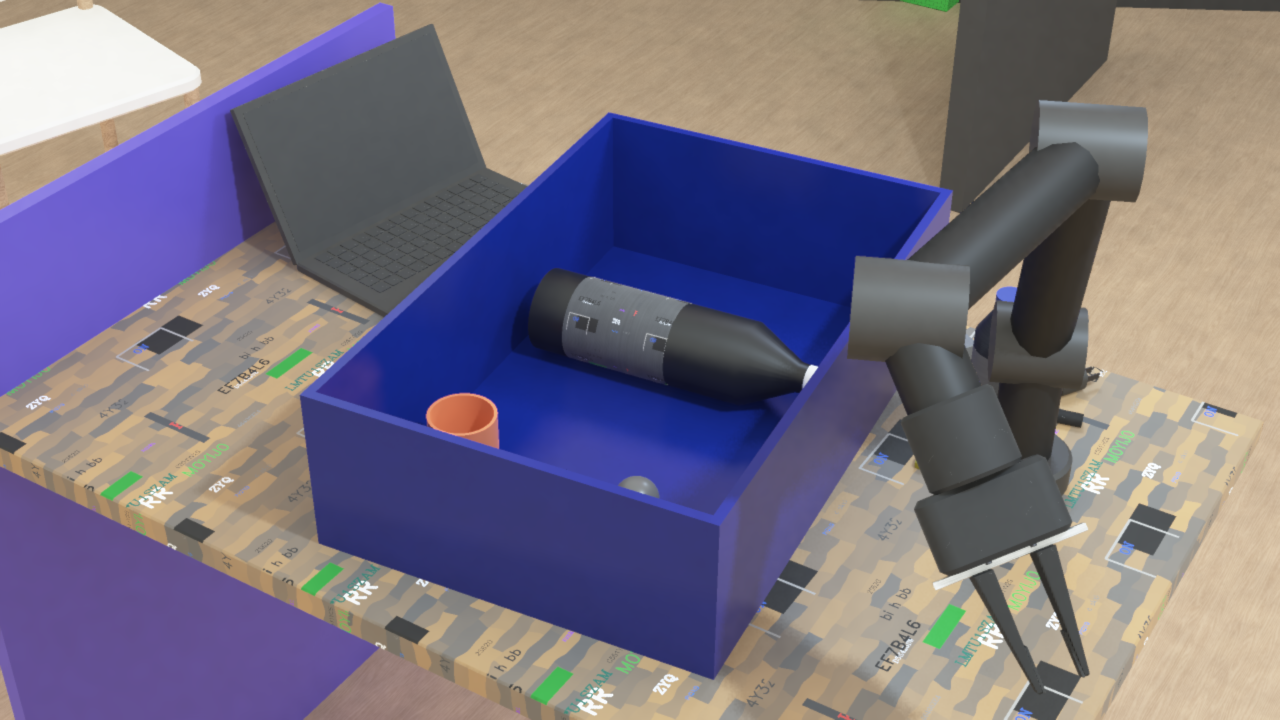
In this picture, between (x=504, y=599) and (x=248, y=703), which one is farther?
(x=248, y=703)

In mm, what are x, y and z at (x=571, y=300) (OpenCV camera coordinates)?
(-71, -61, 1855)

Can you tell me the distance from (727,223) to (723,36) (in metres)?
2.495

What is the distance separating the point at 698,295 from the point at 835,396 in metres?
0.393

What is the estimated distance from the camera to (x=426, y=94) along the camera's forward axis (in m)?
2.175

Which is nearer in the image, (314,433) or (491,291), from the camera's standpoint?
(314,433)

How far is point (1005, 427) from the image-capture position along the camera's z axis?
1.283 metres

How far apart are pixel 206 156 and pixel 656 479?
2.170ft

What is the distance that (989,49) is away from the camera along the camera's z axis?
3.540 metres

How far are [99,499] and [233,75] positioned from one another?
2.658 m

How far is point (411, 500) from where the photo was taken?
1577 millimetres

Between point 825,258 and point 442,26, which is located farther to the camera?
point 442,26

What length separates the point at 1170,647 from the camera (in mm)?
2671

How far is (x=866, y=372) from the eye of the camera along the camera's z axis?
173.4 cm

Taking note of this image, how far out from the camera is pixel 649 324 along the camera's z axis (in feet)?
5.979

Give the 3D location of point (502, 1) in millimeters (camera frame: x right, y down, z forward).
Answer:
(-350, -912, 4584)

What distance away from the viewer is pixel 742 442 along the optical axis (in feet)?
5.877

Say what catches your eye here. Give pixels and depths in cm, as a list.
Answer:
- laptop (373, 169): 212.0 cm
